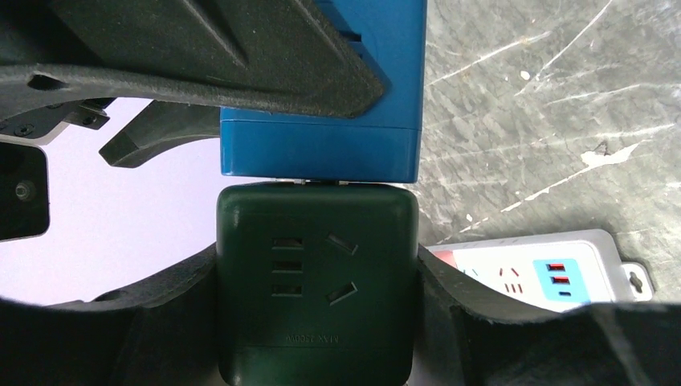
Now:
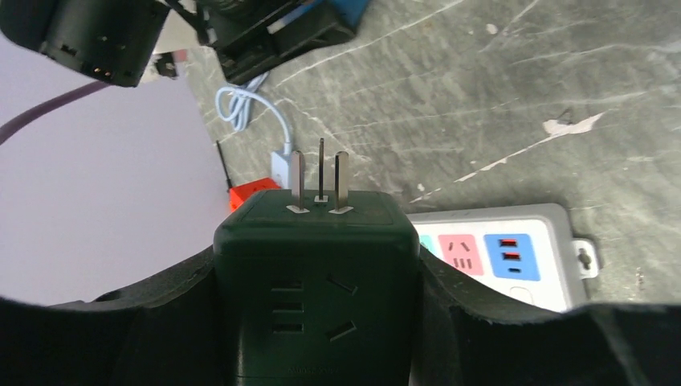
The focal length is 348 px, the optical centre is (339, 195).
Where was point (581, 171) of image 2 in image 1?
[623, 198]
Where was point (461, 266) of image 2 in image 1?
[512, 291]
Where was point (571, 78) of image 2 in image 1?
[603, 114]
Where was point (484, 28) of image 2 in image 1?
[518, 75]
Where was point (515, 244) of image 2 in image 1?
[563, 269]
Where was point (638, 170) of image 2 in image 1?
[679, 194]
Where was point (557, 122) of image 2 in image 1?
[594, 154]
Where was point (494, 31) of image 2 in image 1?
[527, 77]
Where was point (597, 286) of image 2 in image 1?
hidden
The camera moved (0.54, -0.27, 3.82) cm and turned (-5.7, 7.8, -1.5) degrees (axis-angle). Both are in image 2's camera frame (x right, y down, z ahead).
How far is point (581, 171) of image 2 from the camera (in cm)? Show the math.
Match in image 1: (623, 198)
Lens distortion: small
With the camera's turn undone = (623, 198) rotated by (5.7, -7.8, 1.5) degrees = (553, 171)
Disparity in x = 553 - 581 = -28 px
Pixels from centre = 553 - 339 = 214 px
Depth = (focal length × move right - pixels from centre × move ahead) / disparity = (348 × 0.54 - 214 × 3.82) / (-28) = (187.92 - 817.48) / (-28) = -629.56 / (-28) = 22.5 cm
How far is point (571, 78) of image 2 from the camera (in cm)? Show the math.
Match in image 1: (603, 114)
Lens distortion: small
With the camera's turn undone = (603, 114) rotated by (5.7, -7.8, 1.5) degrees = (543, 91)
Disparity in x = 543 - 571 = -28 px
Pixels from centre = 543 - 339 = 204 px
Depth = (focal length × move right - pixels from centre × move ahead) / disparity = (348 × 0.54 - 204 × 3.82) / (-28) = (187.92 - 779.28) / (-28) = -591.36 / (-28) = 21.1 cm
